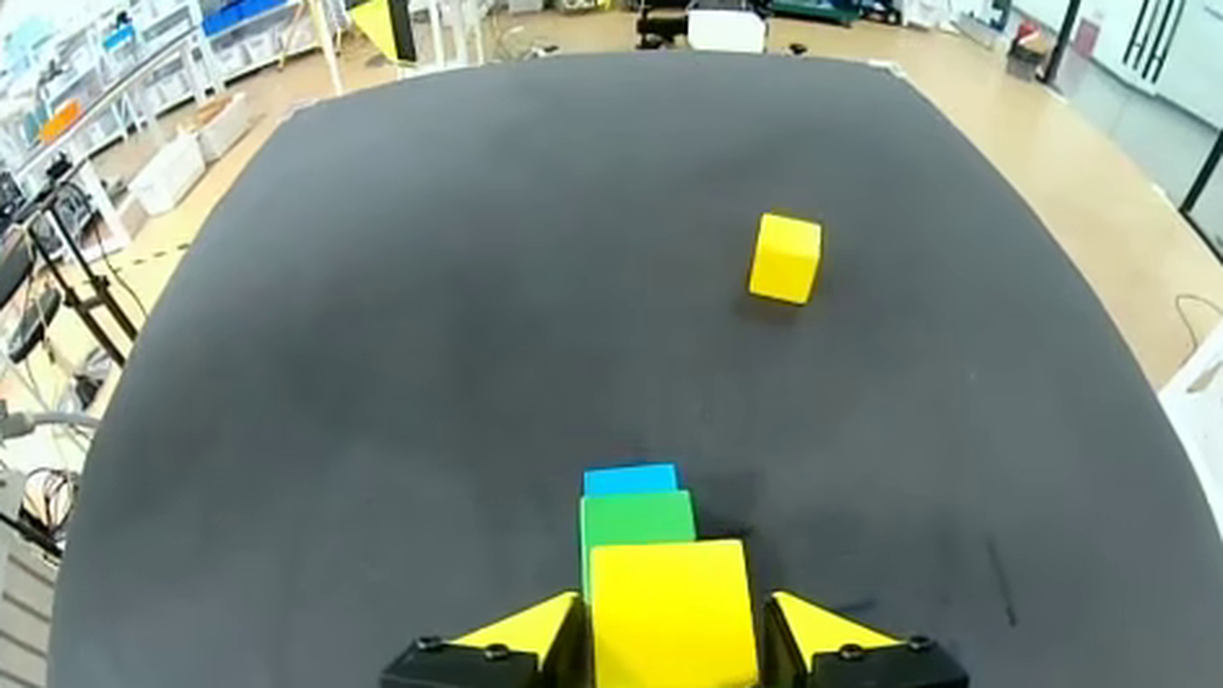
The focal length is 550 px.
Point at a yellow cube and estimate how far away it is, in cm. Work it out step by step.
Position in the image: (790, 245)
Opposite edges: (756, 252), (817, 265)
Size in pixels = √((817 - 756)² + (265 - 252)²) = 62 px
True size ≈ 3.0 cm
Distance from the camera = focal length · true size / size in pixels = 550 · 3.0 / 62 = 26.6 cm
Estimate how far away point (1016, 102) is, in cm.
263.1
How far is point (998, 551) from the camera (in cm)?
20.1
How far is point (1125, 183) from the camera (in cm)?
224.1
